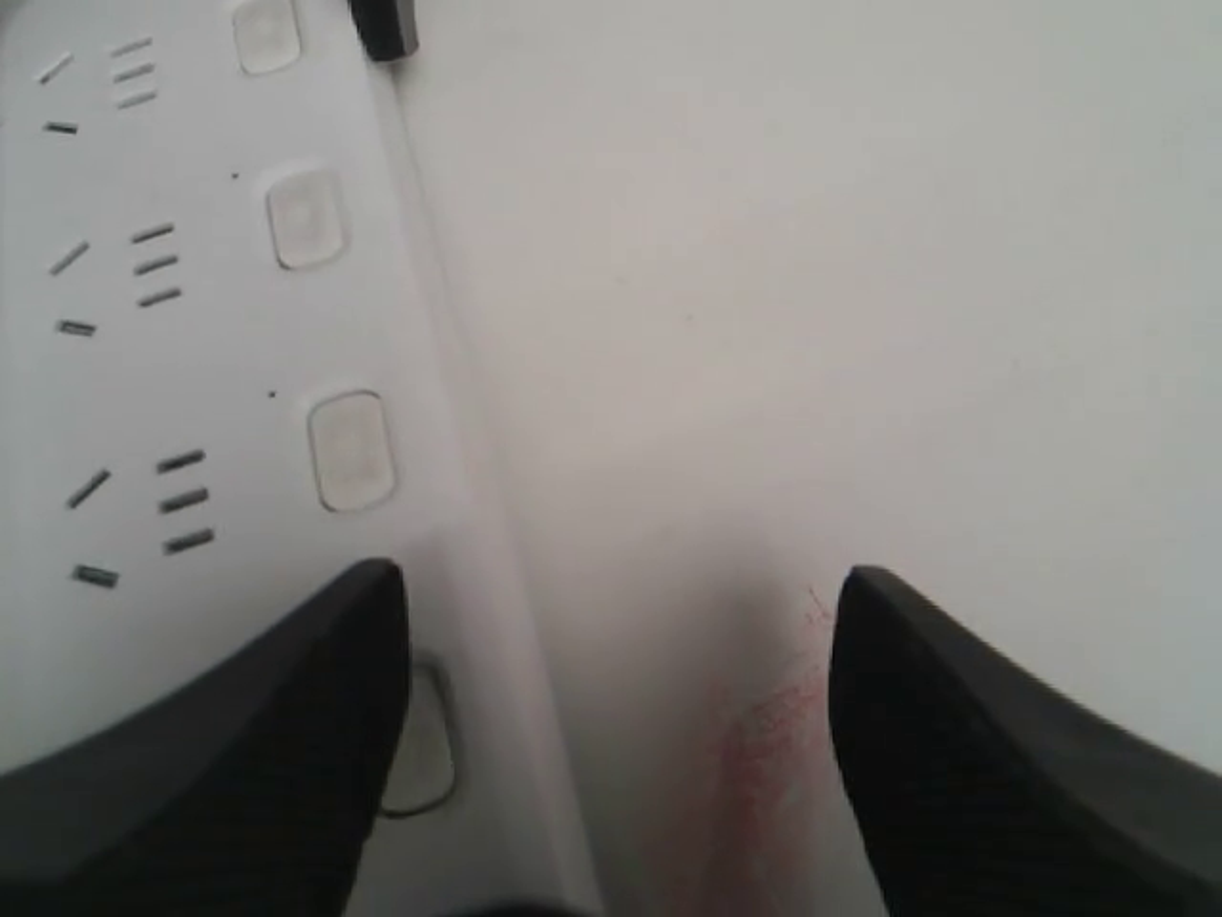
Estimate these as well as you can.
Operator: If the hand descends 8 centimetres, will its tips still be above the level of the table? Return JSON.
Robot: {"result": false}
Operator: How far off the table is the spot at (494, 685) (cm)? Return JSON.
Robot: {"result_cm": 2.7}
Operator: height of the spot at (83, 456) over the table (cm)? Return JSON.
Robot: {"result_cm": 2.8}
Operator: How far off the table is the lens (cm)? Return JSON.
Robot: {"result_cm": 15.7}
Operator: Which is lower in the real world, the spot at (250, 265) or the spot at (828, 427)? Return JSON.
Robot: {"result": "spot at (828, 427)"}
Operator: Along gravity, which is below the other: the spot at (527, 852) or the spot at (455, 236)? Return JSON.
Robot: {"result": "spot at (455, 236)"}
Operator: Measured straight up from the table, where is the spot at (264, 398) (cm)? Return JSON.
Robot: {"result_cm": 2.8}
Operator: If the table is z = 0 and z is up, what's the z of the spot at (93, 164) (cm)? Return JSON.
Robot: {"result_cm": 2.7}
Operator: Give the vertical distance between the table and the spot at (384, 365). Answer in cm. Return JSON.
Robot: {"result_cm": 2.6}
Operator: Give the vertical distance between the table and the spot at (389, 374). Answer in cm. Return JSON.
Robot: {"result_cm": 2.6}
